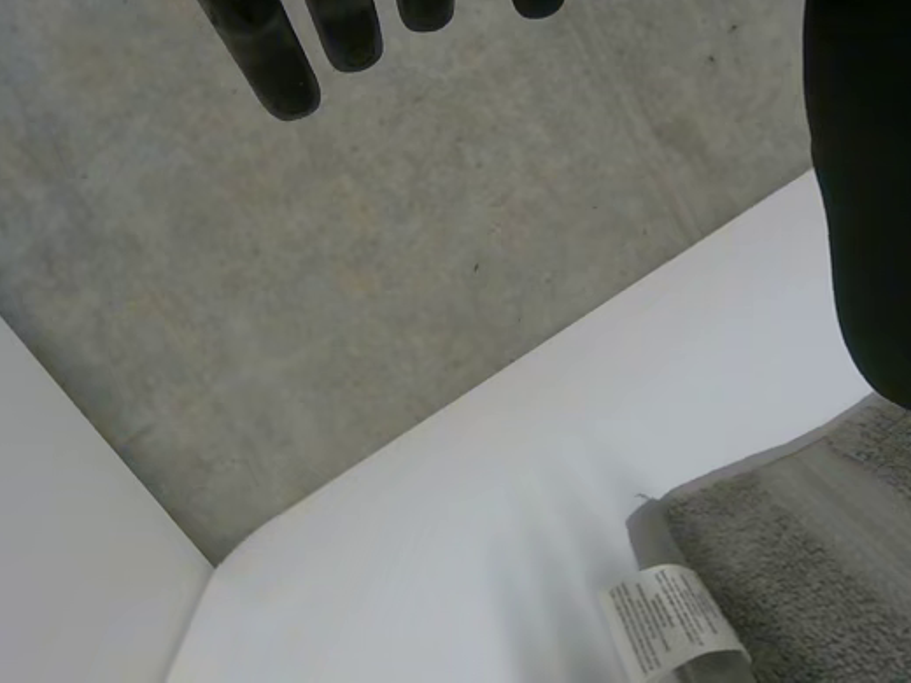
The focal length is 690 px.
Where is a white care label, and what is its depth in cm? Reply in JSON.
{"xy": [664, 617], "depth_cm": 27.8}
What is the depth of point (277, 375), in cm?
63.7
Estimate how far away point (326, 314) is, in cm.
63.9
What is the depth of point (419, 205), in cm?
64.3
